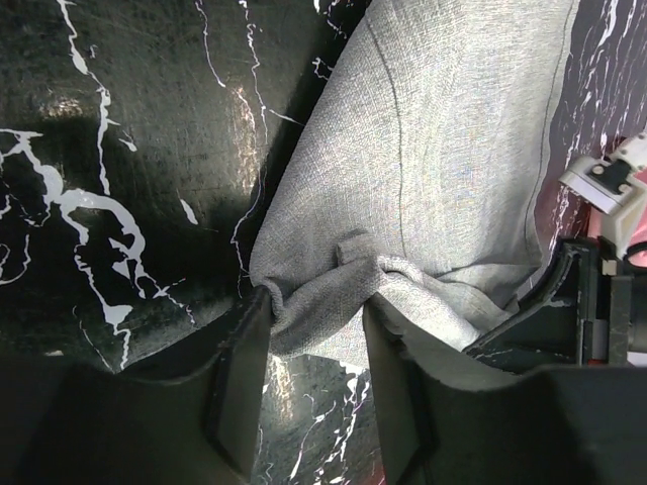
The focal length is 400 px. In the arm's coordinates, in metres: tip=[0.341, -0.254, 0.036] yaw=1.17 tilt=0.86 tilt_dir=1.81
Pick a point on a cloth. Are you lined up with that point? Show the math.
Cloth: at (435, 152)
Spot straight below the gripper: (302, 287)
Error right in the image ≈ 0.101 m
Error up in the image ≈ 0.041 m
Image right, in the arm's axes = (cos(yaw), sin(yaw)) = (cos(1.17), sin(1.17)) = (0.390, 0.921)
Image up, in the arm's axes = (-sin(yaw), cos(yaw)) = (-0.921, 0.390)
Move = error right × image right + error up × image up = 0.101 × (0.390, 0.921) + 0.041 × (-0.921, 0.390) = (0.002, 0.109) m
Goal = tip + move = (0.341, -0.254) + (0.002, 0.109) = (0.343, -0.145) m
Distance to move = √(0.002² + 0.109²) = 0.109 m
Lined up (within 0.02 m)? 0.109 ≥ 0.02, so no
